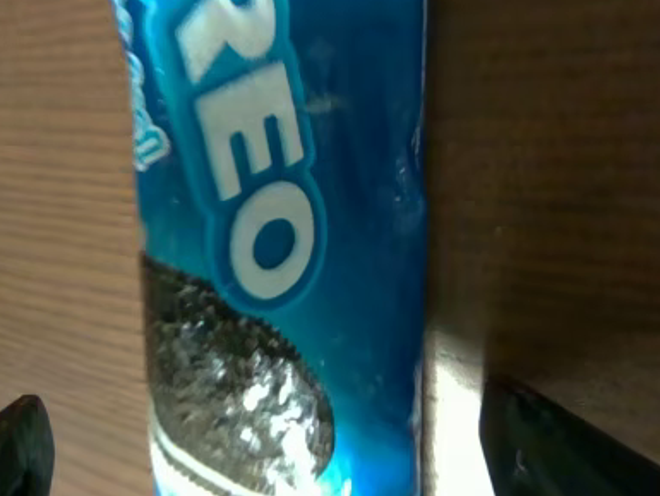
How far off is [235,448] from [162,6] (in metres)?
0.069

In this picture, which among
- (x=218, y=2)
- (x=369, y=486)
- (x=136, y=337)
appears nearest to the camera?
(x=218, y=2)

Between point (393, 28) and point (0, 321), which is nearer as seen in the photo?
point (393, 28)

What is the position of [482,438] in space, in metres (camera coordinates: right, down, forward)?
(0.026, 0.033, 0.101)

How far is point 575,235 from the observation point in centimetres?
9.3

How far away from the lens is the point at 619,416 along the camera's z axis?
97 millimetres

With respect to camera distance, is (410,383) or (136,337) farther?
(136,337)

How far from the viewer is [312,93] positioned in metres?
0.075

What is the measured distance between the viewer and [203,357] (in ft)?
0.288

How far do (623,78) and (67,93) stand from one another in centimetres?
10.9

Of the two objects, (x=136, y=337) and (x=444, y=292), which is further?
(x=136, y=337)

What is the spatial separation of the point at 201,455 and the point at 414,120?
0.066 metres

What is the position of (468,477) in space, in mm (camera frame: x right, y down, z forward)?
(25, 43, 109)

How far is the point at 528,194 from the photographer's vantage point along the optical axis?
93 mm

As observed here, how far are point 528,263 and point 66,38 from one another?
107mm

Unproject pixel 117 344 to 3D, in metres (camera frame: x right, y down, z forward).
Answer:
(-0.053, 0.024, 0.133)

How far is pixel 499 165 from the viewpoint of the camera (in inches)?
3.69

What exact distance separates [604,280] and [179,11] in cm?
7.5

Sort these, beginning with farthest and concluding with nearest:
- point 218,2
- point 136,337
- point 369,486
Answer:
point 136,337 → point 369,486 → point 218,2

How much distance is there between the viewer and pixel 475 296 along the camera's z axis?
10.0 cm

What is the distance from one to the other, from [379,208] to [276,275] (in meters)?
0.018

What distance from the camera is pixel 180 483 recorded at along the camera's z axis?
3.95 inches

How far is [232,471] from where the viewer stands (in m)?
0.094
